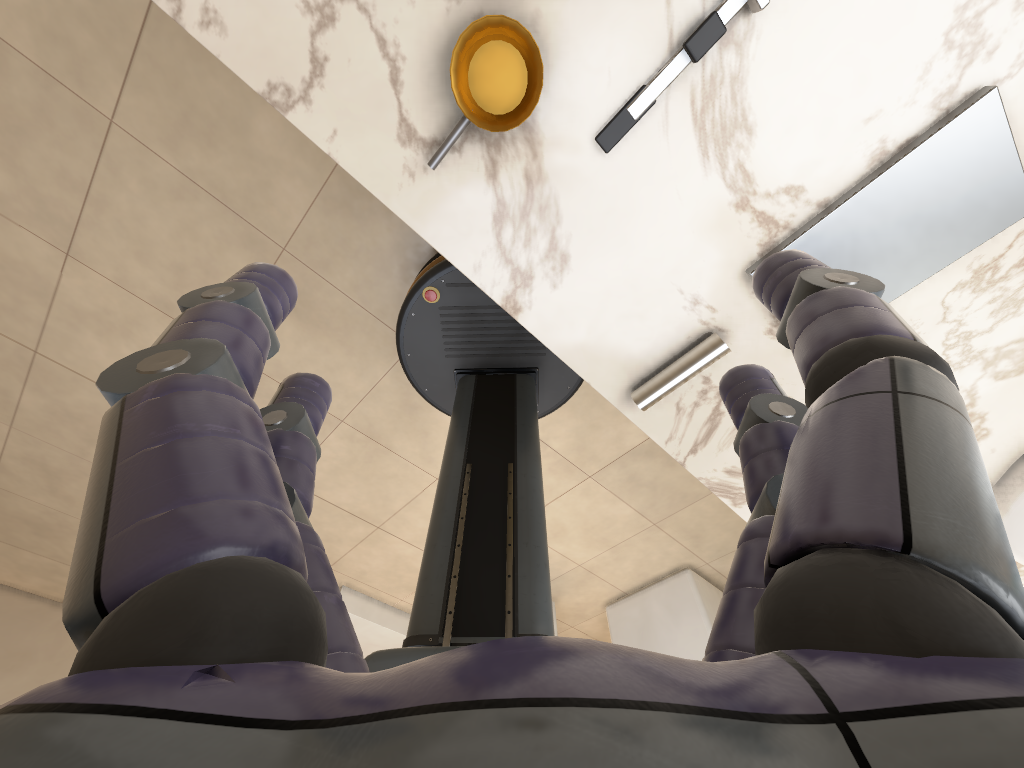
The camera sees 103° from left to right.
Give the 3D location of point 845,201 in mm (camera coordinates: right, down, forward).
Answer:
(315, -172, 384)

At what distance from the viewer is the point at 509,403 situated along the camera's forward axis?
3.627 feet

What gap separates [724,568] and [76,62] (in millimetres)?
3208

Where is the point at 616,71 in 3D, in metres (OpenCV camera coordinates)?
(0.087, -0.261, 0.339)

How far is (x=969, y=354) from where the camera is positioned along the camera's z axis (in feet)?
1.605

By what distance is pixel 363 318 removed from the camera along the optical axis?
1.433 m

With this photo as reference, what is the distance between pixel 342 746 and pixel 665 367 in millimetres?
517

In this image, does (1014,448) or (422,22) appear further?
(1014,448)

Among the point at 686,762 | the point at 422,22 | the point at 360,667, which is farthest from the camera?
the point at 422,22

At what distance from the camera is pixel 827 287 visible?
104mm

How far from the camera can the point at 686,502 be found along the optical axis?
77.62 inches

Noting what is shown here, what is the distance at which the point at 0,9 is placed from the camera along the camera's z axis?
3.218 feet

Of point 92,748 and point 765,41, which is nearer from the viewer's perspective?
point 92,748

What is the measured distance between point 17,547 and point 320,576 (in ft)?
11.419

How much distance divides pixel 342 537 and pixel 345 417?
2.736ft

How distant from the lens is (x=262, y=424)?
7.8cm

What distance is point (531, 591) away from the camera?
26.59 inches

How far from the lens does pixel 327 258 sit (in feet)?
4.313

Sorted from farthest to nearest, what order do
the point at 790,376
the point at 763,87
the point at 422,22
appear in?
the point at 790,376, the point at 763,87, the point at 422,22

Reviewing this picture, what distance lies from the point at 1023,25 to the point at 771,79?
0.190 m

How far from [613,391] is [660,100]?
0.307m

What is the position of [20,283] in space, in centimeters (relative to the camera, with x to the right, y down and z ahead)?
(-165.2, -33.8, 136.7)

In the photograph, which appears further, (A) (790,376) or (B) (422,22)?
(A) (790,376)
